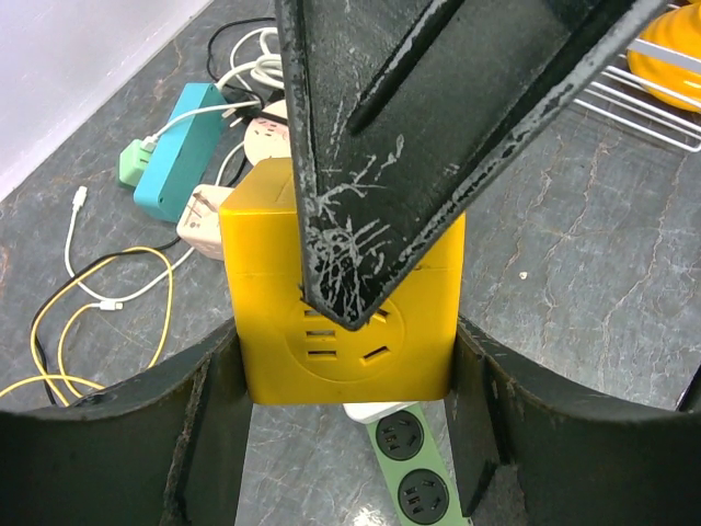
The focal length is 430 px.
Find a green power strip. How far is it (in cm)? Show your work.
Pixel: (422, 488)
Endpoints: (389, 488), (444, 463)
Span in the image = sqrt((444 - 389)^2 + (488 - 463)^2) = 60 px
True span: about 4.5 cm
Depth = focal length * true span / span in the image = 430 * 4.5 / 60 = 32.2 cm
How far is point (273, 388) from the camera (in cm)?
12.0
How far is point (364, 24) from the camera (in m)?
0.07
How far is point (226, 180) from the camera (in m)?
0.48
